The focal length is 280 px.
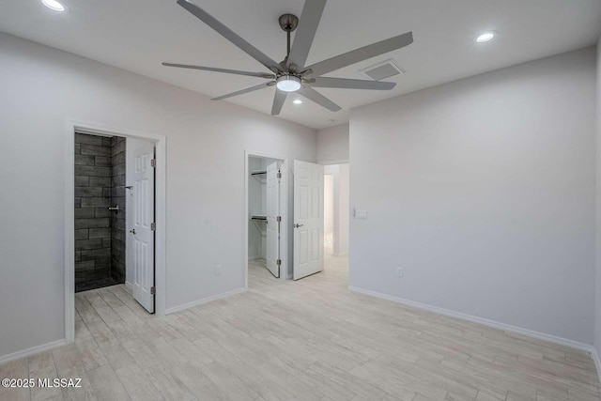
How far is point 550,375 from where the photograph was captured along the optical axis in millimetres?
2211

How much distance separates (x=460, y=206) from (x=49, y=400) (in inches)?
161

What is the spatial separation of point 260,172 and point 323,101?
168 inches

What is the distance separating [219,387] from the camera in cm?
206

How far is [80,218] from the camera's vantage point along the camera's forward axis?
4.55 meters

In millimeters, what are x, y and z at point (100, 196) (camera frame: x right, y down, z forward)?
(-3448, -65, 4734)

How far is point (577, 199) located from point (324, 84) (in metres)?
2.64

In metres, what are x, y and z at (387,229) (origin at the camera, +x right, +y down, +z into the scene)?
(1.21, 0.41, 3.85)

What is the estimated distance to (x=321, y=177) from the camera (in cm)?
533

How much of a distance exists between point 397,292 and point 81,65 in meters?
4.47

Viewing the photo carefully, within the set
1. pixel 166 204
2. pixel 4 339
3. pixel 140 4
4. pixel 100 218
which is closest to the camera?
pixel 140 4

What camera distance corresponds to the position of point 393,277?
3.79 m

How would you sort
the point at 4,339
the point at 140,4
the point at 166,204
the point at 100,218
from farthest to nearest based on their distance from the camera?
the point at 100,218 > the point at 166,204 > the point at 4,339 > the point at 140,4

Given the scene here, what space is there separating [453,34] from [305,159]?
3170 millimetres

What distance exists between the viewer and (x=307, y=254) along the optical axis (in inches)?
197

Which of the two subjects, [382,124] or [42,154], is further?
[382,124]

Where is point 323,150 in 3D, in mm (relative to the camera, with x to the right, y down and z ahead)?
(450, -973, 5383)

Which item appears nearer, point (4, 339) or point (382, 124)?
point (4, 339)

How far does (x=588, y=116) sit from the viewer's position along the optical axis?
2.55 metres

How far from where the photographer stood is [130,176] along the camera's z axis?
13.3ft

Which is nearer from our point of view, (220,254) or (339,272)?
(220,254)

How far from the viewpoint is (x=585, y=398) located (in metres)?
1.96

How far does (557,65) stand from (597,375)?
2762 mm
